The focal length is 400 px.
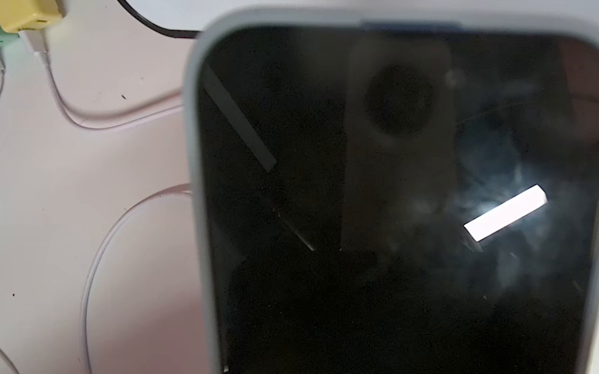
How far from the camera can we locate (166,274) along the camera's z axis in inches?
13.41

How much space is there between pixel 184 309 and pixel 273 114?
0.29 m

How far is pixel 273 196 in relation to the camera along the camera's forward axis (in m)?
0.07

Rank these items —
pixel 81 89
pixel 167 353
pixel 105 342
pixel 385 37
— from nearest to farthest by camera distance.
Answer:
1. pixel 385 37
2. pixel 167 353
3. pixel 105 342
4. pixel 81 89

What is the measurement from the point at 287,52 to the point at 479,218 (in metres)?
0.04

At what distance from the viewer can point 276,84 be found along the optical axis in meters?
0.07

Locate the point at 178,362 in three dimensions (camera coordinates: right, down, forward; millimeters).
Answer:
(-90, 129, 328)

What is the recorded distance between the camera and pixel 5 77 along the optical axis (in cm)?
43.4

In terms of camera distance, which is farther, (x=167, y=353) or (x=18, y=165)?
(x=18, y=165)

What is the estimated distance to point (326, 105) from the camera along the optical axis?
0.07 meters

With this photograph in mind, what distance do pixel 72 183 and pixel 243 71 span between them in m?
0.36

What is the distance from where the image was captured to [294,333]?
77mm

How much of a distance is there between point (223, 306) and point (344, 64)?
47 millimetres

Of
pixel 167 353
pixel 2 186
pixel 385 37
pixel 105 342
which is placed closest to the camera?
pixel 385 37

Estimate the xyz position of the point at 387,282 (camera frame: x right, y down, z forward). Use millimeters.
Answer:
(16, 16, 71)

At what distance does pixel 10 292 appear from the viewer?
0.41 metres

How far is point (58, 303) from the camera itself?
15.15 inches

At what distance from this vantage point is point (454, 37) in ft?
0.20

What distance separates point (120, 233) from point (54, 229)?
6.9 cm

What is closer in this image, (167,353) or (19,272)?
(167,353)

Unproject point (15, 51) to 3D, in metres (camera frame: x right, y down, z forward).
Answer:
(-0.241, -0.107, 0.431)

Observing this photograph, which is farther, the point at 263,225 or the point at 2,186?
the point at 2,186
